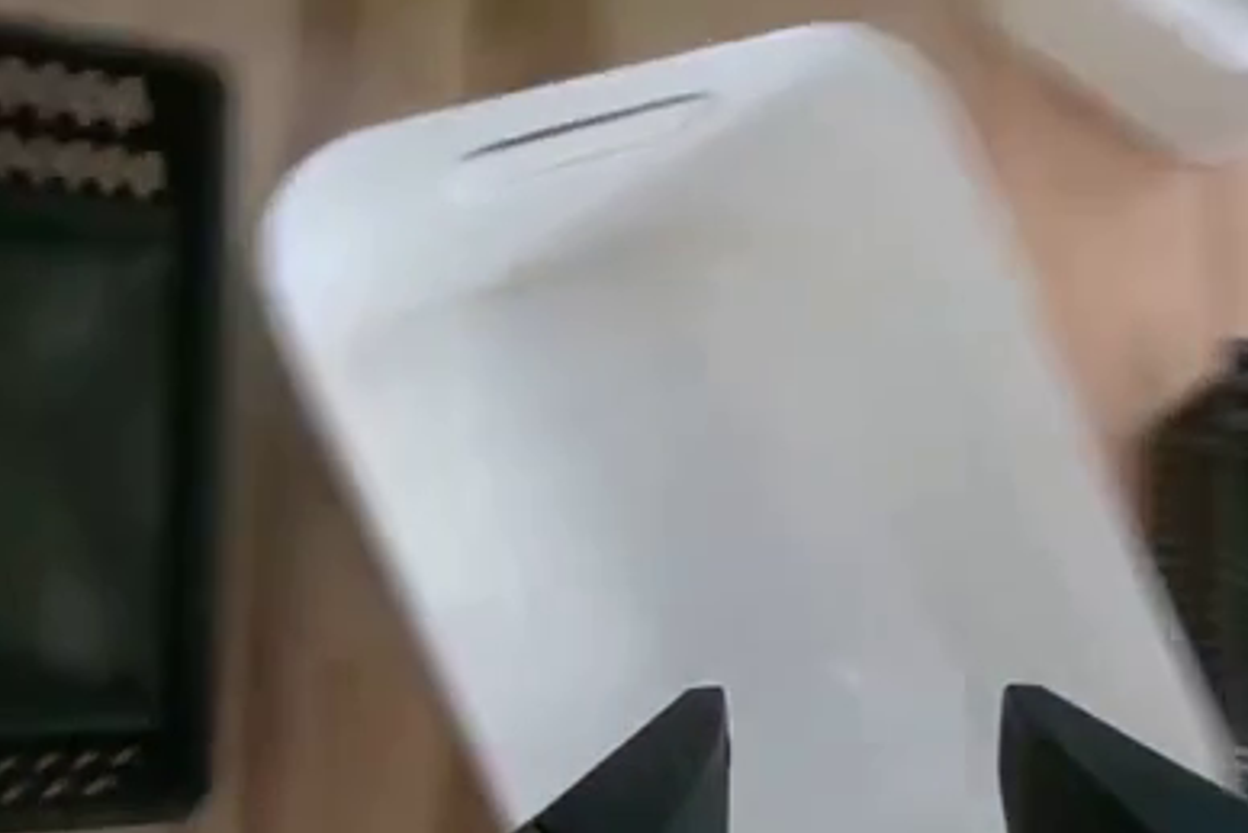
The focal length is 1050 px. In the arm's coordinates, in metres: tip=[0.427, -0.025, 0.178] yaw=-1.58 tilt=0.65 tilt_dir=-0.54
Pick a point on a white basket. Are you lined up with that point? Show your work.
White basket: at (731, 455)
Spot straight below the gripper: (566, 742)
Gap right in the picture: about 0.045 m
Gap up in the picture: about 0.083 m
Picture right, in the arm's axes = (cos(yaw), sin(yaw)) = (cos(-1.58), sin(-1.58)) = (-0.009, -1.000)
Picture up, in the arm's axes = (-sin(yaw), cos(yaw)) = (1.000, -0.009)
Move = gap right * picture right + gap up * picture up = 0.045 * (-0.009, -1.000) + 0.083 * (1.000, -0.009) = (0.083, -0.046) m
New position = tip + move = (0.427, -0.025) + (0.083, -0.046) = (0.510, -0.071) m
Length of the move = sqrt(0.083^2 + (-0.046)^2) = 0.095 m
Lined up (within 0.02 m)? 0.095 >= 0.02, so no
